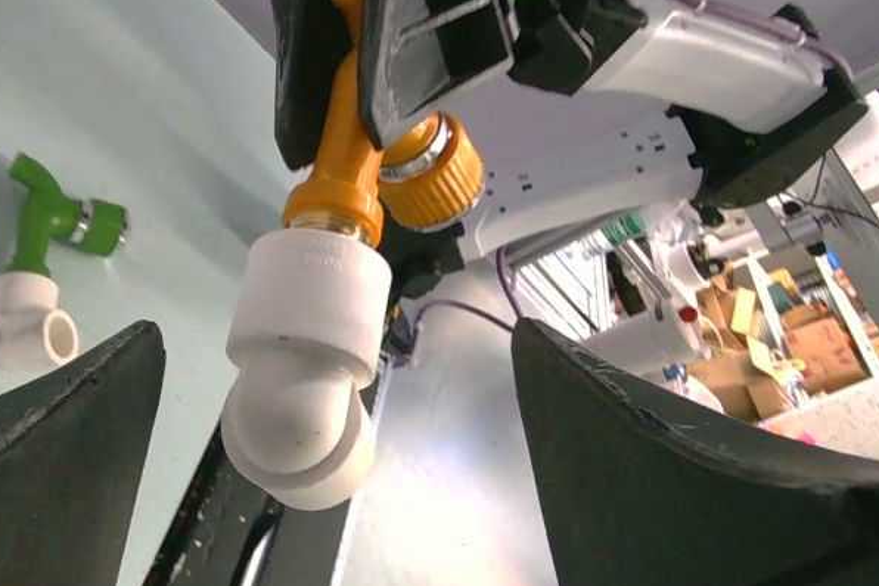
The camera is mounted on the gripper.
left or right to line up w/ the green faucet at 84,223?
left
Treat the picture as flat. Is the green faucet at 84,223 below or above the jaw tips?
above
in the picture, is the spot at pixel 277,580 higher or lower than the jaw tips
lower
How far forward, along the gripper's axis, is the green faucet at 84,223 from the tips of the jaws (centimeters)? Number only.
20.6
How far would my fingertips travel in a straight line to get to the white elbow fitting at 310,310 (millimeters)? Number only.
11
